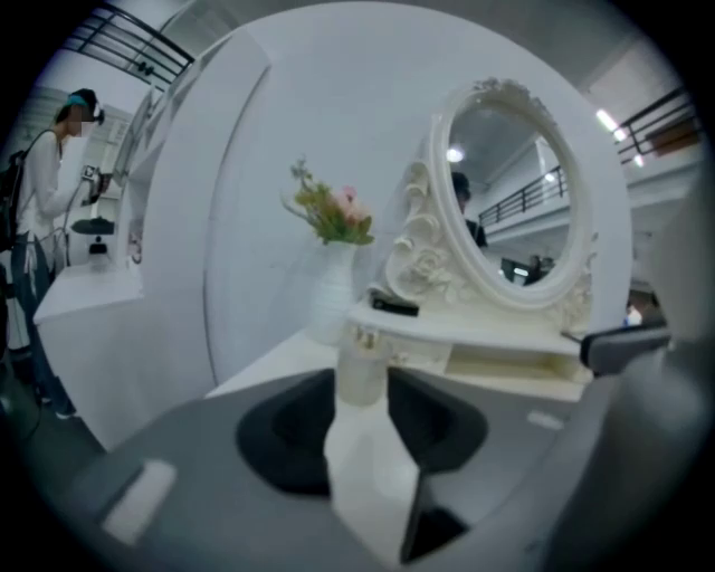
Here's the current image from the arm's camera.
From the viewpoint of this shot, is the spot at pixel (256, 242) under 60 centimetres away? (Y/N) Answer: Y
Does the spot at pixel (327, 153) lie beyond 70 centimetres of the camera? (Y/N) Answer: N
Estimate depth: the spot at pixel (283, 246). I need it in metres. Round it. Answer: 0.45 metres
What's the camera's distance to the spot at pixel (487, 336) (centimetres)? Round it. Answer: 24 centimetres
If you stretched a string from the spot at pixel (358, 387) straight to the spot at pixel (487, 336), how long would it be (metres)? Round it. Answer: 0.23 metres
